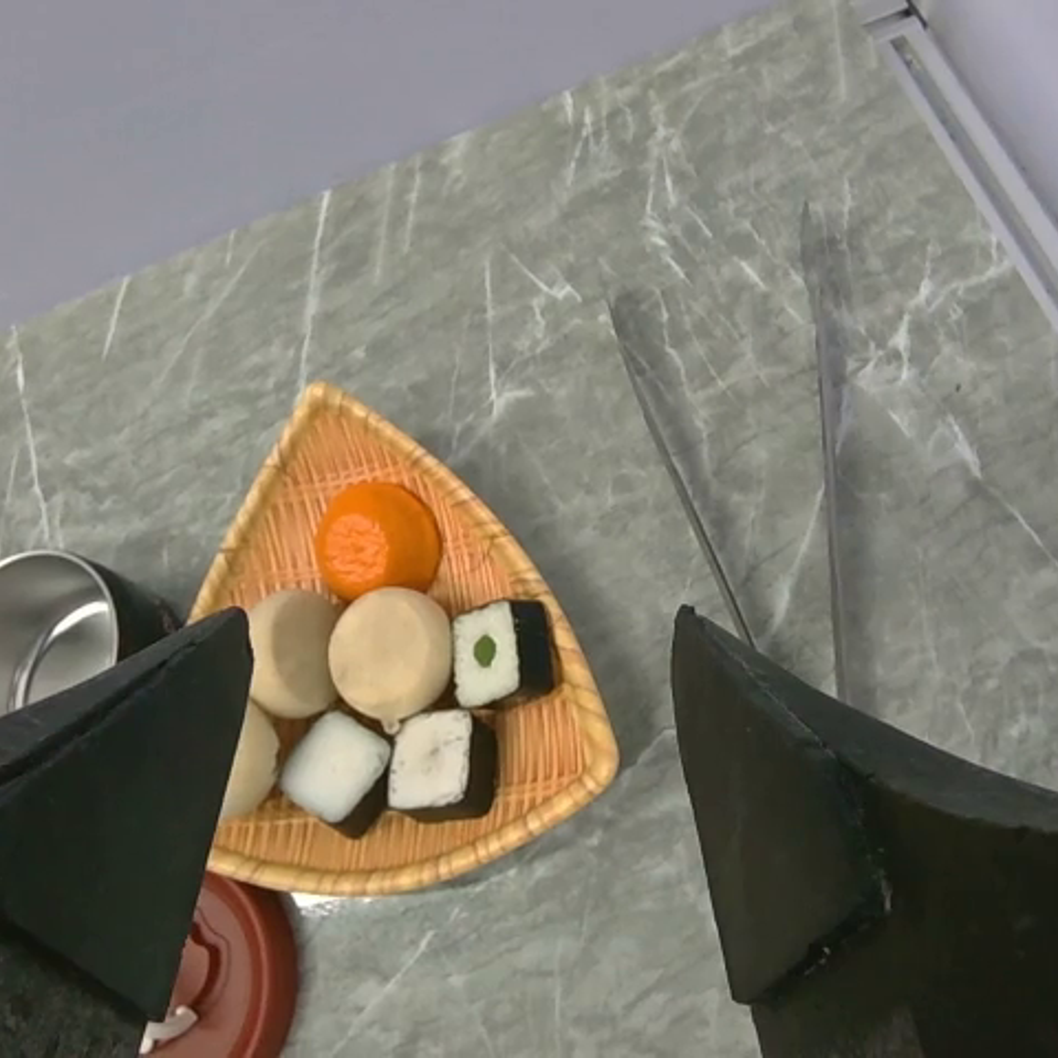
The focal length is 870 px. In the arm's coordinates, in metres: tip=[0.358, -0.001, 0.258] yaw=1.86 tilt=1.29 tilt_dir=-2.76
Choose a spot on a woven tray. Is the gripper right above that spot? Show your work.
Woven tray: at (554, 739)
Spot straight below the gripper: (658, 785)
Error right in the image ≈ -0.038 m
Error up in the image ≈ 0.016 m
Image right, in the arm's axes = (cos(yaw), sin(yaw)) = (cos(1.86), sin(1.86)) = (-0.285, 0.958)
Image up, in the arm's axes = (-sin(yaw), cos(yaw)) = (-0.958, -0.285)
Move = error right × image right + error up × image up = -0.038 × (-0.285, 0.958) + 0.016 × (-0.958, -0.285) = (-0.004, -0.041) m
Goal = tip + move = (0.358, -0.001) + (-0.004, -0.041) = (0.354, -0.042) m
Length of the move = √((-0.004)² + (-0.041)²) = 0.041 m
Lined up (within 0.02 m)? 0.041 ≥ 0.02, so no
